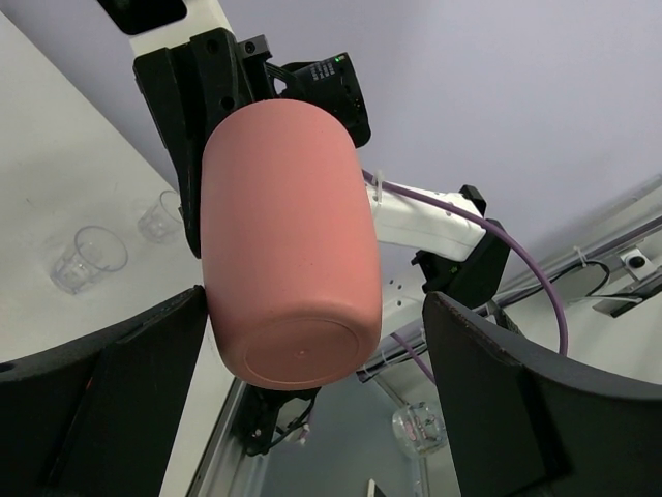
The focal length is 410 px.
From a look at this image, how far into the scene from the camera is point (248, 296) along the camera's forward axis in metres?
0.12

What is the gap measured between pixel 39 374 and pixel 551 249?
0.92 meters

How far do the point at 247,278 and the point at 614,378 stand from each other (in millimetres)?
93

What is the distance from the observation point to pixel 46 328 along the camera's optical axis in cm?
44.2

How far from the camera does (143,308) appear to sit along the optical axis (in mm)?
564

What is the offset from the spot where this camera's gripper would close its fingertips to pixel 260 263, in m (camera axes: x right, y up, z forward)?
(-0.015, 0.014, -0.026)

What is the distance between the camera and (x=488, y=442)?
0.09 meters

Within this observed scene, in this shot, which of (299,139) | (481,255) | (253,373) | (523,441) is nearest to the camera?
(523,441)

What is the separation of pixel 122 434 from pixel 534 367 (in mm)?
90

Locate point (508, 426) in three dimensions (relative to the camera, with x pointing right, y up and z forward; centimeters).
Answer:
(3.6, -3.5, 8.0)

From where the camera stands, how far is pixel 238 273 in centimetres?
12.5

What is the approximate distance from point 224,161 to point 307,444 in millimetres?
645

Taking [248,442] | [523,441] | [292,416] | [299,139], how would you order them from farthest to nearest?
[292,416], [248,442], [299,139], [523,441]

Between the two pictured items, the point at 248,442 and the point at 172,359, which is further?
the point at 248,442

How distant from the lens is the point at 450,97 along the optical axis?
0.71 metres

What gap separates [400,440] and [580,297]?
50.4 centimetres

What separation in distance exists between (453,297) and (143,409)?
420 millimetres

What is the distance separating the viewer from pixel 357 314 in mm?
121

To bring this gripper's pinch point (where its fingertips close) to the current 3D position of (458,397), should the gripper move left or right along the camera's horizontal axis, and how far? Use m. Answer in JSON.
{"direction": "right", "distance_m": 0.041}

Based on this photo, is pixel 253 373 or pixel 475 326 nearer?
pixel 475 326

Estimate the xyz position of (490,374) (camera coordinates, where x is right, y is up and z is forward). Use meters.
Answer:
(0.036, -0.027, 0.089)

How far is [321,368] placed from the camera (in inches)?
5.46

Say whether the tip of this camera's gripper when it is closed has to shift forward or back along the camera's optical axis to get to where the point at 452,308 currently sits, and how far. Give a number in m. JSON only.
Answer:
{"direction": "back", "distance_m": 0.028}

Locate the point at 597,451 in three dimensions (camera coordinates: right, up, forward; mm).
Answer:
(37, -28, 56)

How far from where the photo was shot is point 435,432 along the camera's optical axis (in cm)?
92.2

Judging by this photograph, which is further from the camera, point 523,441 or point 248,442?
point 248,442

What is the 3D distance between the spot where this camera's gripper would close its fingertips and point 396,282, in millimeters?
390
